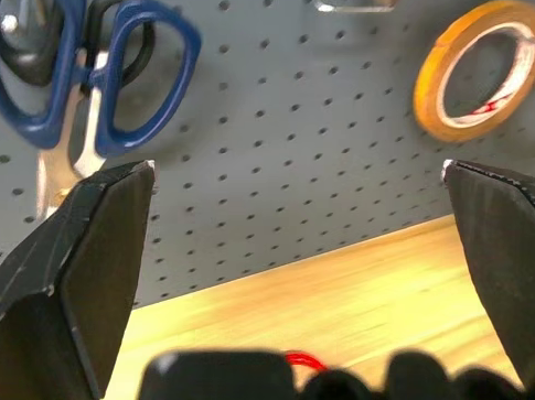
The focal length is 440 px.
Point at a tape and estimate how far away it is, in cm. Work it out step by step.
Location: (516, 19)
Edges: (430, 133), (530, 5)
Apparent size = sqrt((530 - 430)**2 + (133 - 5)**2) = 162 px
Actual size ~ 10.4 cm
Depth = focal length * actual size / apparent size = 440 * 10.4 / 162 = 28.2 cm
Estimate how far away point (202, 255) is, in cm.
34.5
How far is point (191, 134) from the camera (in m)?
0.268
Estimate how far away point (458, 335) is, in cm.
34.9
